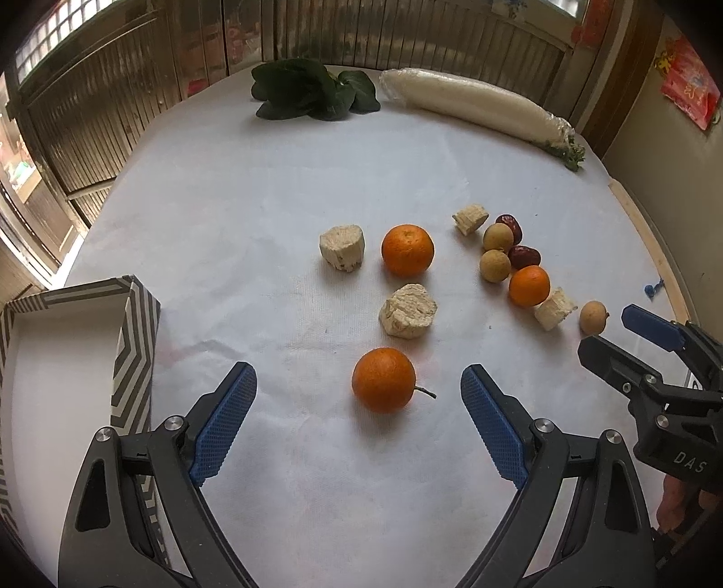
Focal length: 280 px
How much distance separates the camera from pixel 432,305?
0.16 metres
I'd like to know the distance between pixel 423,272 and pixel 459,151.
0.19 metres
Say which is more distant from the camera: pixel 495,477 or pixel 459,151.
Pixel 459,151
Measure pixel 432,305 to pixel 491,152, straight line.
0.26 metres
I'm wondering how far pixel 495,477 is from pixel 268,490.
0.13 metres
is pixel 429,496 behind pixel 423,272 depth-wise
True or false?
False
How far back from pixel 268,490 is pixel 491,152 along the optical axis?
0.17 metres
